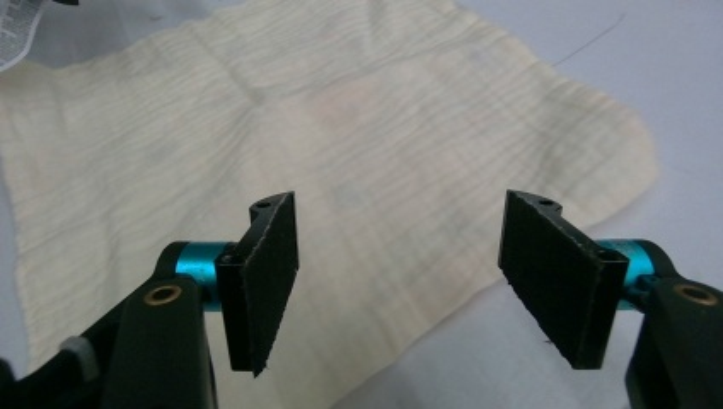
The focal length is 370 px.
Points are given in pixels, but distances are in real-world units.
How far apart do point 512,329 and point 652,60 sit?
0.187 meters

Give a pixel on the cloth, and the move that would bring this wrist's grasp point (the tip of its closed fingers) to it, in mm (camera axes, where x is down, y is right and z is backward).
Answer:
[299, 154], offset (-33, -41, -84)

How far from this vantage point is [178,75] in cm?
24.9

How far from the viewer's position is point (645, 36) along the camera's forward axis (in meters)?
0.225

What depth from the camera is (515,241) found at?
95 millimetres

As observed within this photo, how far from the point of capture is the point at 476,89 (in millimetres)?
211

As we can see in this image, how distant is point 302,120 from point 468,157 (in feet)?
0.307

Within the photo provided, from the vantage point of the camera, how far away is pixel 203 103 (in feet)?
0.752

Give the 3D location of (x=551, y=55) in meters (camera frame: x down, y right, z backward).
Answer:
(-0.090, 0.115, -0.223)

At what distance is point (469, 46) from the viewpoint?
0.235 metres

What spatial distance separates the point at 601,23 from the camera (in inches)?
9.30

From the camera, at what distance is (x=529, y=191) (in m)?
0.169

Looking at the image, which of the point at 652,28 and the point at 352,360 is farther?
the point at 652,28

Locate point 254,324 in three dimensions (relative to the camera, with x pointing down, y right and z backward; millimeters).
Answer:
(23, -20, -71)

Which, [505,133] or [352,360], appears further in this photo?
[505,133]

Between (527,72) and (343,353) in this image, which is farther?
(527,72)

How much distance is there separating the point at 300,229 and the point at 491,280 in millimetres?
84

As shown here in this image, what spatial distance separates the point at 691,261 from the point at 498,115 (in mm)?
105
